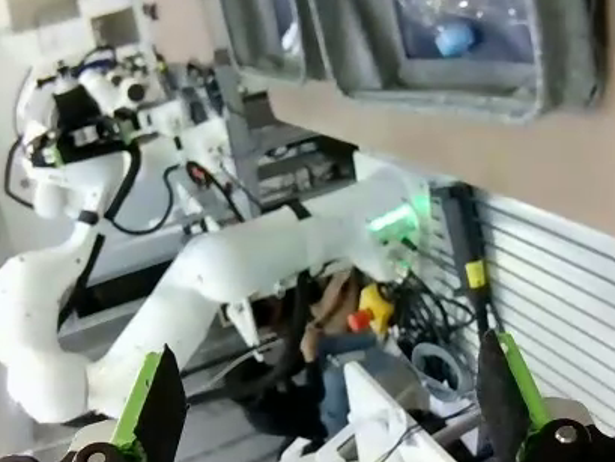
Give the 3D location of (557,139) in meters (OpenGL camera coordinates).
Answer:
(0.201, 0.072, -0.408)

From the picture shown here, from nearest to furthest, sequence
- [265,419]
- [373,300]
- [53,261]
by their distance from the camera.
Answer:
1. [53,261]
2. [373,300]
3. [265,419]

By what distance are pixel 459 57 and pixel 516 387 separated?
0.415 meters

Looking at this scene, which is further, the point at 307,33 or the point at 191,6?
the point at 191,6

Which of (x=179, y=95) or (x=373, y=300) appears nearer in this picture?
(x=373, y=300)

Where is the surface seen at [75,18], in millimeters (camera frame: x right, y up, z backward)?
(-2291, 2087, -4850)

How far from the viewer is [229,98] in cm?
184.4

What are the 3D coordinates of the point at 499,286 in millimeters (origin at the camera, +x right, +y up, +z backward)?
(285, -84, -783)

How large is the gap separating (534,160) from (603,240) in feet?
0.669

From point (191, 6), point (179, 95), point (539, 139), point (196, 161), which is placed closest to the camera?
point (539, 139)

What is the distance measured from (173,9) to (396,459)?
5.907 ft

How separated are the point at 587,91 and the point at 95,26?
18.063 feet

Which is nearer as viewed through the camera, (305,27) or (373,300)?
(305,27)

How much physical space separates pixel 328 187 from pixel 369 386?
46.04 inches

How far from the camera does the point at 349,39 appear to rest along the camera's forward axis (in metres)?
0.547

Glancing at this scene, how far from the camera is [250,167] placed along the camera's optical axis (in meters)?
1.953

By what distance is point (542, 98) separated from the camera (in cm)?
31.9

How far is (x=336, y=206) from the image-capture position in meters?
0.908

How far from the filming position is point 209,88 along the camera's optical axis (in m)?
1.924

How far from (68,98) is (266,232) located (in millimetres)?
365

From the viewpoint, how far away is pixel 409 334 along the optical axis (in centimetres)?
106.0

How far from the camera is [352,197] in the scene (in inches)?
36.36

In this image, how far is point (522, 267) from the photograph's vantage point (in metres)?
0.719
